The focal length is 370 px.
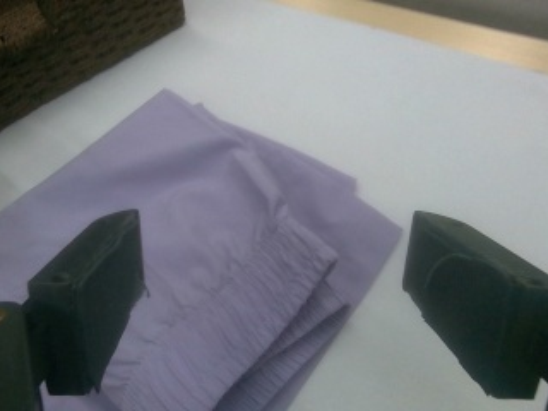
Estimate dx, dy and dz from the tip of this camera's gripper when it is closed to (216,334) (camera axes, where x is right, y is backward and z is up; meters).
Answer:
(-0.024, -0.053, -0.052)

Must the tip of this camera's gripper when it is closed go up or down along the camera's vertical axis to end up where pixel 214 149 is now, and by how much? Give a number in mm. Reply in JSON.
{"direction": "up", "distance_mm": 45}

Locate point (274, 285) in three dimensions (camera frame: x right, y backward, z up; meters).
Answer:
(0.000, -0.188, -0.040)

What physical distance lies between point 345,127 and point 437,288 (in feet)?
0.750

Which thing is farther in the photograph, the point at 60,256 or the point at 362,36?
the point at 362,36

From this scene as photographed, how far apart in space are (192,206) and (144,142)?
2.63 inches

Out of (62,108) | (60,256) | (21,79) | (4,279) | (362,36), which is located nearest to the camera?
(60,256)

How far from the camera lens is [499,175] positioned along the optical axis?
0.883 feet

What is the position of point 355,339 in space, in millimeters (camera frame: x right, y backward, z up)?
(42, -199, -70)

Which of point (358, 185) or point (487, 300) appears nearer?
point (487, 300)

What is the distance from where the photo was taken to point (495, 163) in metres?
0.276

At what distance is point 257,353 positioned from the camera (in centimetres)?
16.7

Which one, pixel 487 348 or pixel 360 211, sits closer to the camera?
pixel 487 348

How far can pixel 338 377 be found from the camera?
188mm

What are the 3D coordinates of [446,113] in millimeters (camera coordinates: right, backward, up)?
(136, -310, 73)

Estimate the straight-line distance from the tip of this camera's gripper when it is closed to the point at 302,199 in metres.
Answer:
0.137

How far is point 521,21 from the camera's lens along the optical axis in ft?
5.658

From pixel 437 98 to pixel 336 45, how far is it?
11.7cm

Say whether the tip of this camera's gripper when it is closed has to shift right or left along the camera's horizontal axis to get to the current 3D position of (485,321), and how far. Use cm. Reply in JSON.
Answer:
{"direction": "right", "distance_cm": 4.2}

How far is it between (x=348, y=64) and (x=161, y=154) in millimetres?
206

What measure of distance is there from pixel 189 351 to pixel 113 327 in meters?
0.090

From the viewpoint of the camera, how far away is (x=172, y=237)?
214 mm

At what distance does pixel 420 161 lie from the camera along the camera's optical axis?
0.912 feet

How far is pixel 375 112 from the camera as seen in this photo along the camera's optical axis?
0.313 m

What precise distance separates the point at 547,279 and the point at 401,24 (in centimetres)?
43.6

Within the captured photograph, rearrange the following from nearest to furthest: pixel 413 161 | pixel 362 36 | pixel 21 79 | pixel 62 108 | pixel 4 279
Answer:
1. pixel 4 279
2. pixel 413 161
3. pixel 21 79
4. pixel 62 108
5. pixel 362 36

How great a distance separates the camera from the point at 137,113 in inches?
10.97
